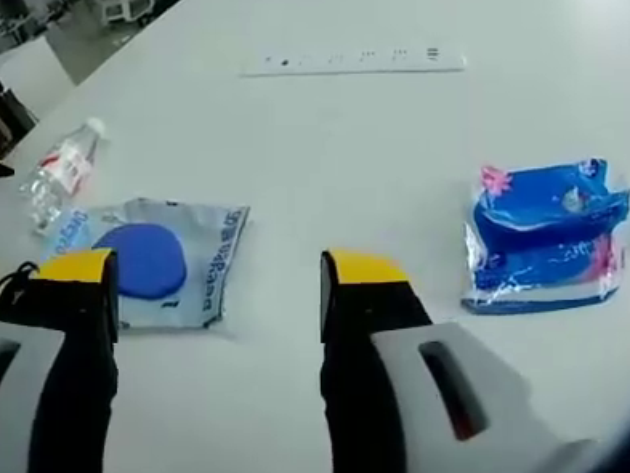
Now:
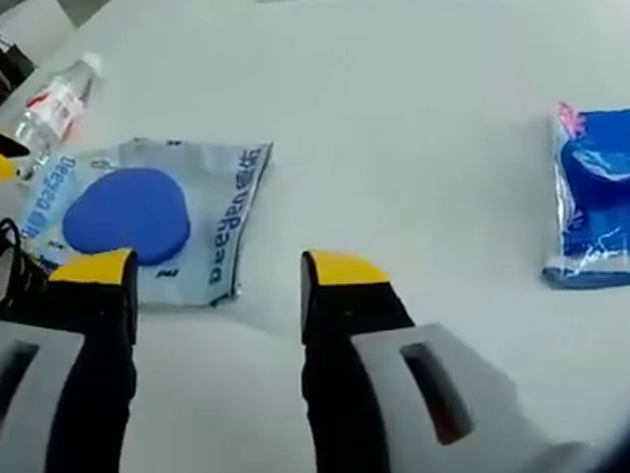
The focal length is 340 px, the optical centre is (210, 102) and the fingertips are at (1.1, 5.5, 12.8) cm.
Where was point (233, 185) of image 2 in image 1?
[219, 238]
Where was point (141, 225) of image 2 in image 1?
[146, 267]
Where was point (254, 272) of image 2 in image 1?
[236, 303]
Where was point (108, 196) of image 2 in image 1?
[118, 245]
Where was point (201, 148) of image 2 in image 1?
[194, 208]
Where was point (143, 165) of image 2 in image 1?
[146, 221]
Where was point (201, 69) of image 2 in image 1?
[193, 139]
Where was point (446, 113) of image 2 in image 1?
[391, 179]
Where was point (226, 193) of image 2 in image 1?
[214, 244]
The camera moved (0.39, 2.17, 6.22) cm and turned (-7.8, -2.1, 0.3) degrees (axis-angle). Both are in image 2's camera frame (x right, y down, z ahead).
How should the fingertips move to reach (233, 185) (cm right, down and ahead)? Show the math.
In image 1: (219, 238)
Lens distortion: small
With the camera's turn undone = (219, 238) rotated by (7.8, 2.1, -0.3) degrees = (231, 187)
Shift in x = 231 - 233 = -2 px, too small to triangulate
Depth ≈ 20.1 cm
Right of the camera = (x - centre x) * depth / focal length = (233 - 210) * 20.1 / 340 = 1.4 cm
Down from the camera = (y - centre y) * depth / focal length = (185 - 102) * 20.1 / 340 = 4.9 cm
From the fingertips = (right, down, depth) - fingertips = (1.4, 4.9, 20.1) - (1.1, 5.5, 12.8) = (0.3, -0.6, 7.3) cm
Would the fingertips close on that exact spot? no
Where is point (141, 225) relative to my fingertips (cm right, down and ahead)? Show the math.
In image 1: (146, 267)
Lens distortion: too large to triangulate
Depth ≈ 20.7 cm
Right of the camera ≈ -4.4 cm
Down from the camera ≈ 8.0 cm
From the fingertips = (right, down, depth) - fingertips = (-4.4, 8.0, 20.7) - (1.1, 5.5, 12.8) = (-5.5, 2.5, 7.9) cm
Would the fingertips close on that exact spot? no
